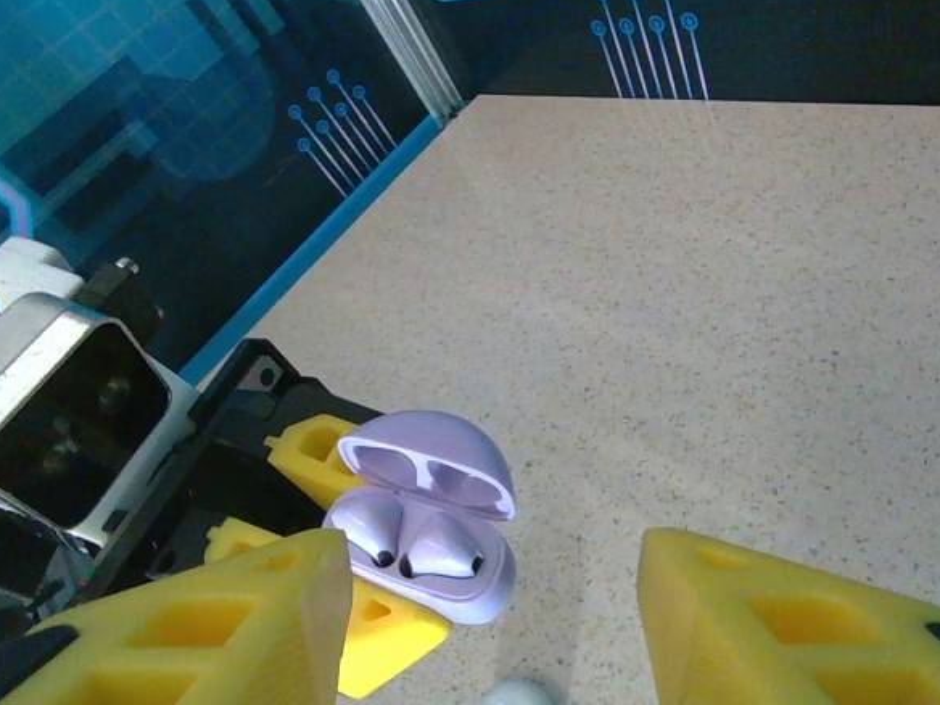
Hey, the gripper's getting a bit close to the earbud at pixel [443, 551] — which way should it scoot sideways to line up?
Left.
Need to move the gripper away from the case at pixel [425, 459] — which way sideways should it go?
Right.
